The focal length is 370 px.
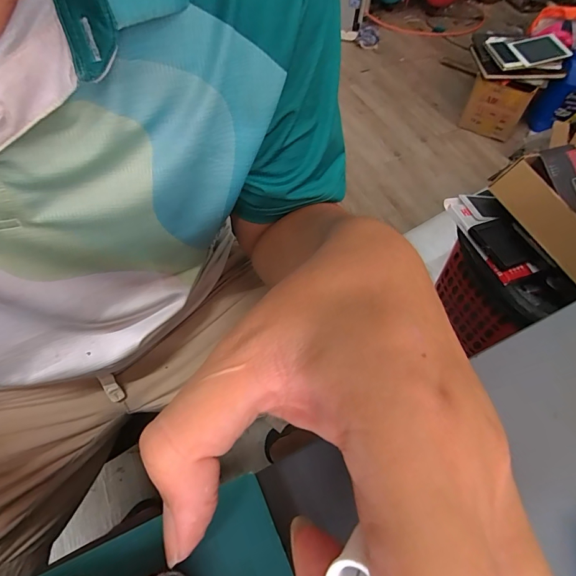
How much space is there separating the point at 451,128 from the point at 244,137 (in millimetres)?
1568

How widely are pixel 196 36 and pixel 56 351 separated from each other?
0.271m

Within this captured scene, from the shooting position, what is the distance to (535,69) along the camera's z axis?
1348 mm

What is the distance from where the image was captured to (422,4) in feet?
6.522

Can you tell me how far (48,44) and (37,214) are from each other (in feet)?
0.353

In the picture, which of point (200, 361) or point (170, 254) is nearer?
point (170, 254)

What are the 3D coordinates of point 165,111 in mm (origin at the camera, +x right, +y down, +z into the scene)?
(-72, -104, 217)

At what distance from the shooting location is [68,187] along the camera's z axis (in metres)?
0.229

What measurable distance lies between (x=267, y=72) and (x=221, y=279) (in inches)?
9.65

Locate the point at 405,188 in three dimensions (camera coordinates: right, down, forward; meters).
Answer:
(0.437, -0.370, 1.365)

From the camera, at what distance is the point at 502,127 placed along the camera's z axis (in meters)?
1.428

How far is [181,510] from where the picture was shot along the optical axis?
100 millimetres

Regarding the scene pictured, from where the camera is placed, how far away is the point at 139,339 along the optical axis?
0.344 meters

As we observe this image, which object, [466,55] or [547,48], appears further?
[466,55]

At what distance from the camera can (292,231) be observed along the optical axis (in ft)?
0.925

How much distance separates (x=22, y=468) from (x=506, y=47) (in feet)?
6.021

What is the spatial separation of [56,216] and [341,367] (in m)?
0.228

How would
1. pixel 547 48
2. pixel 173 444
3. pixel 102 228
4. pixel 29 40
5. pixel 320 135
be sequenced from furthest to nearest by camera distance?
pixel 547 48
pixel 320 135
pixel 102 228
pixel 29 40
pixel 173 444

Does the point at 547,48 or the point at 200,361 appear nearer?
the point at 200,361

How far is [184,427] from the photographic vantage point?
0.102 meters

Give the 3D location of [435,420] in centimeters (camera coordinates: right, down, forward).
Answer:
(3.4, 3.0, 8.4)

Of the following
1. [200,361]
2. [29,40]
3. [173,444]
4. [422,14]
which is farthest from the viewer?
[422,14]

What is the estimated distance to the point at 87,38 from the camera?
0.161 m
